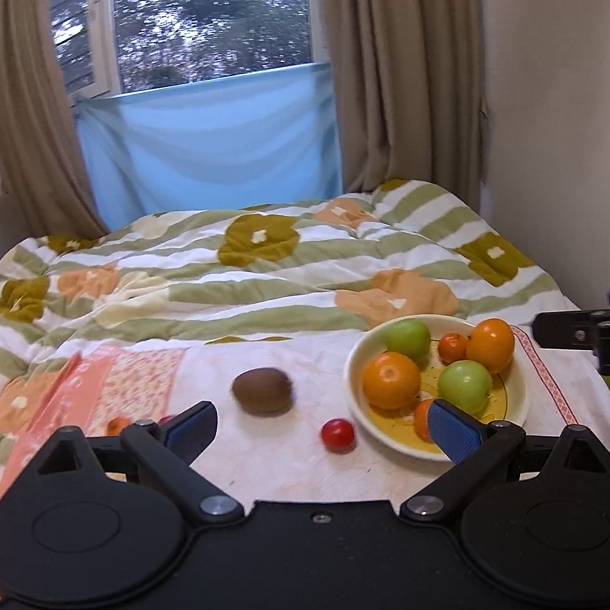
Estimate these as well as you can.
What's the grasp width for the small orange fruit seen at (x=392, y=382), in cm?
5.8 cm
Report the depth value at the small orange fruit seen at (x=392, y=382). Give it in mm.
328 mm
